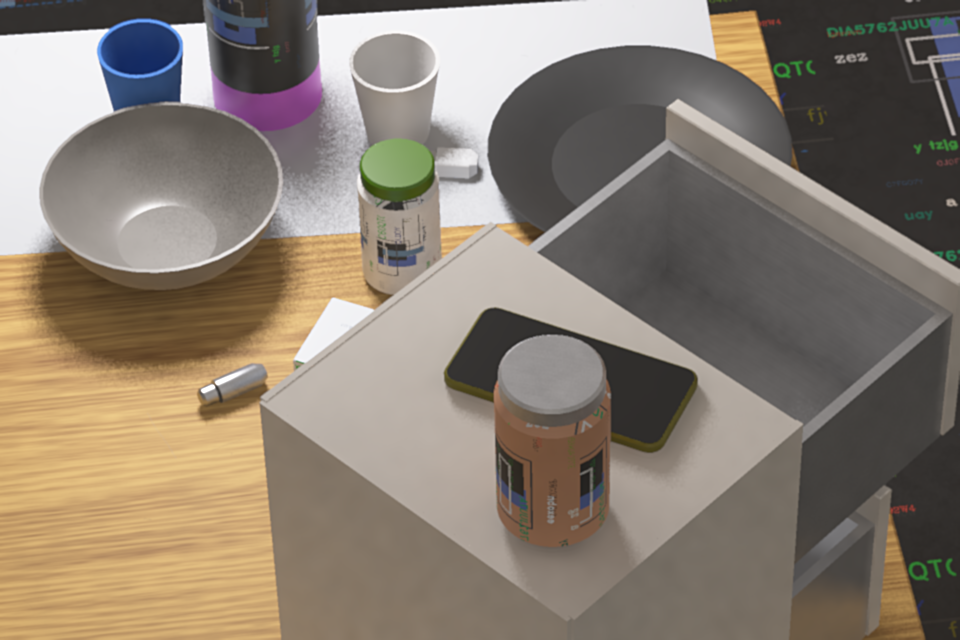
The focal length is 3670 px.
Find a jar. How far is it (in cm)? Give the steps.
Position in the image: (398, 213)
Edges: (359, 218), (439, 214)
Apparent size = √((439 - 359)² + (218 - 214)²) = 80 px
Physical size ≈ 6.0 cm
Distance from the camera = focal length · physical size / apparent size = 3670 · 6.0 / 80 = 275.2 cm
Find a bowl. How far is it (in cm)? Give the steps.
Position in the image: (161, 194)
Edges: (39, 196), (280, 196)
Apparent size = 280 - 39 = 241 px
Physical size ≈ 18.3 cm
Distance from the camera = focal length · physical size / apparent size = 3670 · 18.3 / 241 = 278.7 cm
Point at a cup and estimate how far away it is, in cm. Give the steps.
Position in the image: (141, 63)
Edges: (101, 69), (182, 57)
Apparent size = √((182 - 101)² + (69 - 57)²) = 82 px
Physical size ≈ 6.3 cm
Distance from the camera = focal length · physical size / apparent size = 3670 · 6.3 / 82 = 282.0 cm
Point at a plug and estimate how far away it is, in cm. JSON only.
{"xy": [455, 162], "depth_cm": 286.8}
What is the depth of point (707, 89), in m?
2.92
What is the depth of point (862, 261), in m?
2.42
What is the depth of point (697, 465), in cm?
225.0
